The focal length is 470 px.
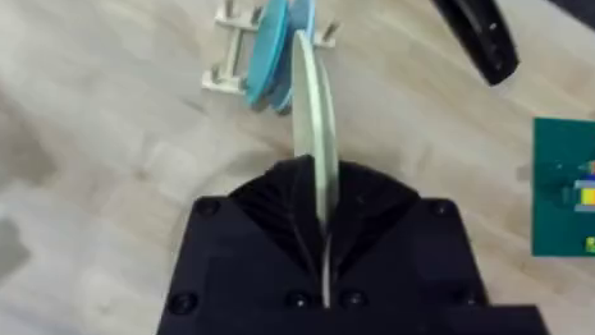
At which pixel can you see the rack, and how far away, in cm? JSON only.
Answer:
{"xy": [236, 42], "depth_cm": 48.0}

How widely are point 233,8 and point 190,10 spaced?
0.044m

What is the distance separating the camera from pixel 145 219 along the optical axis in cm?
47.0

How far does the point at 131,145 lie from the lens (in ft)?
1.539

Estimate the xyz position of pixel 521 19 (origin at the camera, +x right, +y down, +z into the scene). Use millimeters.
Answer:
(266, -175, 533)

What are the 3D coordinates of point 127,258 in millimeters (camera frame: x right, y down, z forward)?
(-164, 88, 468)

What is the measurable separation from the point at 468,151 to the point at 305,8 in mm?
252

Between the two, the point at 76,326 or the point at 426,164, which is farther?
the point at 426,164

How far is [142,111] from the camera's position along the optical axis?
0.471m

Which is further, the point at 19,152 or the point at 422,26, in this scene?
the point at 422,26

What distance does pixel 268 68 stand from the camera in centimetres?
39.2

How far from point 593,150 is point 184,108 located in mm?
473

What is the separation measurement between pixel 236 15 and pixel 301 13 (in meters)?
0.103

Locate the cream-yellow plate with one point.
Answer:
(315, 133)

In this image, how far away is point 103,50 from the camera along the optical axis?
0.466 metres

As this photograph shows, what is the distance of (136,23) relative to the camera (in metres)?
0.470

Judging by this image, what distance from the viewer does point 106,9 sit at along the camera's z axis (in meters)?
0.466

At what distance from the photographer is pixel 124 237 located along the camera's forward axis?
0.468 metres

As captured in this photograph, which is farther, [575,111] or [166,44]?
[575,111]
